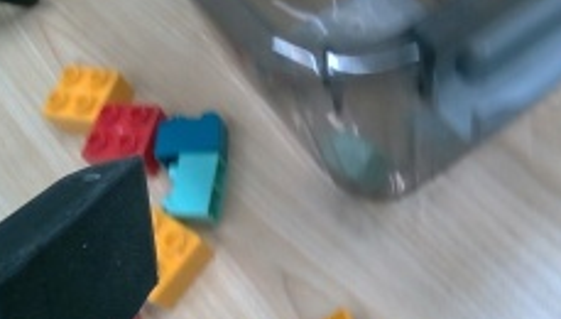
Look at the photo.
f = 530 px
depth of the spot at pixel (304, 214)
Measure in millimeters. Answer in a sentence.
From where the picture was taken, the spot at pixel (304, 214) is about 250 mm away.
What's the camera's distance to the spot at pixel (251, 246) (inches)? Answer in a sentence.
The estimated depth of the spot at pixel (251, 246) from the camera is 9.8 in.
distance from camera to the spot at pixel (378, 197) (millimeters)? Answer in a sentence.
From the lens, the spot at pixel (378, 197) is about 243 mm away.
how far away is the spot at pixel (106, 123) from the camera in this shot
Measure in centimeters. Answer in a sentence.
From the viewpoint of this photo, the spot at pixel (106, 123) is 27.6 cm away.
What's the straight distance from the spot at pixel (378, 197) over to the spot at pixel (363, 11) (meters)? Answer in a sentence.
The spot at pixel (378, 197) and the spot at pixel (363, 11) sit about 0.118 m from each other.
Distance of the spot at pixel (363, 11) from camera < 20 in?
Yes
